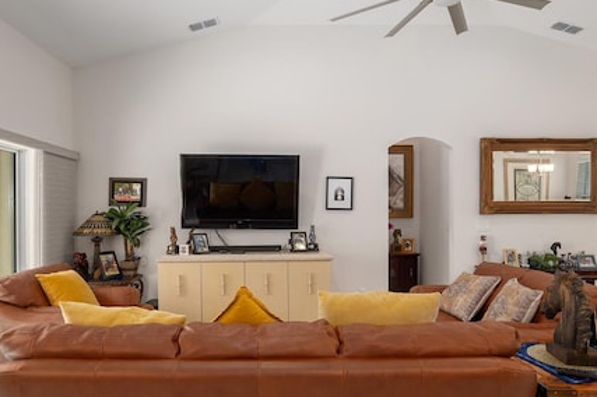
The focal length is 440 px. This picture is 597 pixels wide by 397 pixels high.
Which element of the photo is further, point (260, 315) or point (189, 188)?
point (189, 188)

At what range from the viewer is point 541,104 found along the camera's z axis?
556 cm

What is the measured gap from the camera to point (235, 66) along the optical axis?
5324 mm

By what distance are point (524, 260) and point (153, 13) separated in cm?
502

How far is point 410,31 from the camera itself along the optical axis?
5.50 m

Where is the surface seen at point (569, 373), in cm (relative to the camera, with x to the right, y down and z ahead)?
(109, 71, 181)

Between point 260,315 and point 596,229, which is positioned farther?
point 596,229

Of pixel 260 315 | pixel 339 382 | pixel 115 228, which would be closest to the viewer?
pixel 339 382

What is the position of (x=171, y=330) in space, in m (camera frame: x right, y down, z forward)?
(-0.48, 0.50, 1.63)

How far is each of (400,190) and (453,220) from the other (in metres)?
1.49

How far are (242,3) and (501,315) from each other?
12.5ft

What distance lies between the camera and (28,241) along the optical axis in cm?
433

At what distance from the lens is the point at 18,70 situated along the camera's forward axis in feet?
13.1

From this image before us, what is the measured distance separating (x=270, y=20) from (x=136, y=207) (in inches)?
108

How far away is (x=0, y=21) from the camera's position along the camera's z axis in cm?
371

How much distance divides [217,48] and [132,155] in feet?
5.42

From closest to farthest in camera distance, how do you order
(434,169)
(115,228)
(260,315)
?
(260,315), (115,228), (434,169)

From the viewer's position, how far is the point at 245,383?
4.96 feet

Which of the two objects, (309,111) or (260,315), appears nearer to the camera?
(260,315)

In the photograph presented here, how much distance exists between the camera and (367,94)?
215 inches

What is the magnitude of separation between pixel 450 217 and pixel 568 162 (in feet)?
5.01

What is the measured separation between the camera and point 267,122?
17.5 ft

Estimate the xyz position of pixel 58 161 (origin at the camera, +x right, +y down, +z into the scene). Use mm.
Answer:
(-2635, -404, 4689)
